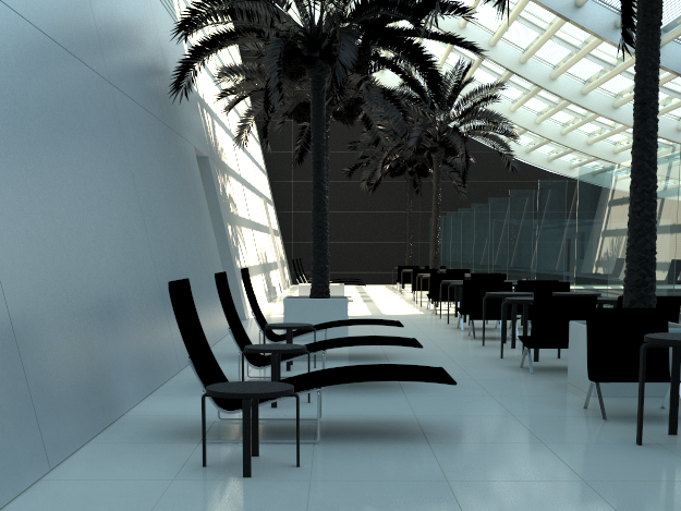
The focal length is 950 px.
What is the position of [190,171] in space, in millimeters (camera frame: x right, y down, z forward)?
(-2453, -1344, 15754)

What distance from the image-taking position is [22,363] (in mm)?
5779

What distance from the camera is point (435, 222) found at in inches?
1117

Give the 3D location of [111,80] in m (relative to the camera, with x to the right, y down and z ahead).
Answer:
(-2.56, -1.94, 10.92)

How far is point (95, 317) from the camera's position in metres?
7.72

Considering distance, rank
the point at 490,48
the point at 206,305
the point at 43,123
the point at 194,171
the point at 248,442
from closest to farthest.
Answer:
the point at 248,442 < the point at 43,123 < the point at 206,305 < the point at 194,171 < the point at 490,48

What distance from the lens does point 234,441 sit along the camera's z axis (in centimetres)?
665

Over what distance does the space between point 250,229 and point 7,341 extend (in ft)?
63.4

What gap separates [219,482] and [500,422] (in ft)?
9.39

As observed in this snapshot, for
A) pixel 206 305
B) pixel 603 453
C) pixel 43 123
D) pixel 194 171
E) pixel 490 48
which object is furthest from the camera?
pixel 490 48

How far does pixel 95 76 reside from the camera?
10.1 m

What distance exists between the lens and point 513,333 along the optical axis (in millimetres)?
13444

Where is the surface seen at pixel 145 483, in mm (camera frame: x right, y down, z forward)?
(-1155, 1341, 5483)

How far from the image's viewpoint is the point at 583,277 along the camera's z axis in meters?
14.6

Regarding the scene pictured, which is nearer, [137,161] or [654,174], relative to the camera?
[654,174]

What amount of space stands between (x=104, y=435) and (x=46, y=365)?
3.22 feet

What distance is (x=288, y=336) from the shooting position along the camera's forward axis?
35.5ft

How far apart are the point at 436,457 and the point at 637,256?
4.09m

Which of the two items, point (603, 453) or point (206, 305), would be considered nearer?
point (603, 453)

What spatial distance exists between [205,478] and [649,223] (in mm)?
5630

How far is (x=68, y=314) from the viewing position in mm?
6992

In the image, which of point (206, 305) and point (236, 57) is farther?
point (236, 57)

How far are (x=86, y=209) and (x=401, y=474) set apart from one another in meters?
4.04
